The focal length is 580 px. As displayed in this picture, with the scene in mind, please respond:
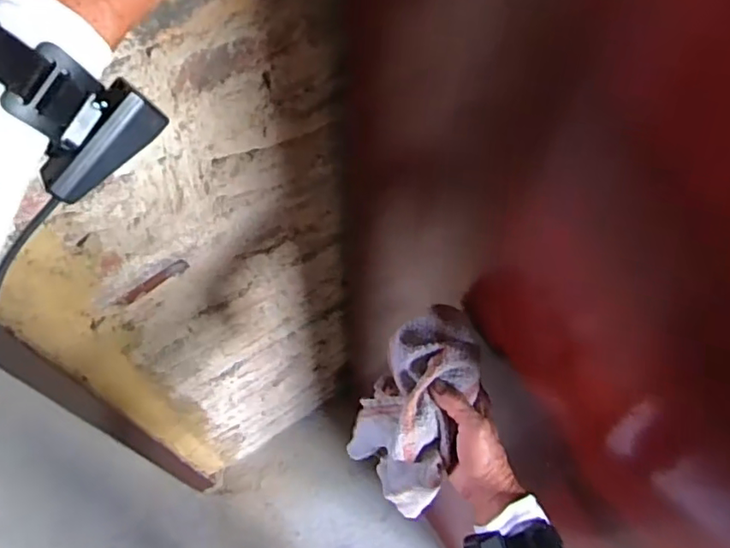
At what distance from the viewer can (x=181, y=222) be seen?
2.051 feet

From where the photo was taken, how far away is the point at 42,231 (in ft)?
1.719

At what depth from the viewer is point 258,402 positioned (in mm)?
1199

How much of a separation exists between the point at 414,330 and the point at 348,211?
0.977 feet

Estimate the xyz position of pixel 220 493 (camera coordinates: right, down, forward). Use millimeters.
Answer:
(-358, 544, 1428)

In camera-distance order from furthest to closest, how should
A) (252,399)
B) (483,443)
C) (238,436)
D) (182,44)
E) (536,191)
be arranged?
(238,436)
(252,399)
(536,191)
(483,443)
(182,44)

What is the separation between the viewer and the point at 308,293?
93.8 centimetres

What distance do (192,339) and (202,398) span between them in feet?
0.750

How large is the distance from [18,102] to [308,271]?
64.7 cm

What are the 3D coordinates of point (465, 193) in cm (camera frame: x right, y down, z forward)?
(15.7, -12.5, 90.2)

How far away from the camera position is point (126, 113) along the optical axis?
0.975 ft

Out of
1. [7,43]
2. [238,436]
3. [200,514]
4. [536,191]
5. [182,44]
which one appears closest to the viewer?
[7,43]

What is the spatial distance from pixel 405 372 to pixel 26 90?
15.57 inches

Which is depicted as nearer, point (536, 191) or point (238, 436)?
point (536, 191)

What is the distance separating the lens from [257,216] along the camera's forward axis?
2.279ft

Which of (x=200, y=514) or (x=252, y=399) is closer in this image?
(x=252, y=399)

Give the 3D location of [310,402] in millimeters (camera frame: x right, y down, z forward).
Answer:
(-134, 315, 1411)

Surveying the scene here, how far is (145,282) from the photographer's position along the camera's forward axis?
0.670m

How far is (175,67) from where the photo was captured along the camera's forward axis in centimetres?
47.7

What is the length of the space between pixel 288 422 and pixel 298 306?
0.562m

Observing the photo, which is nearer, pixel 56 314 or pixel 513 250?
pixel 56 314

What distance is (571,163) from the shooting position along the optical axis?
77.2 centimetres

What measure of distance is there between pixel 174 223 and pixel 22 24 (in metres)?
0.382
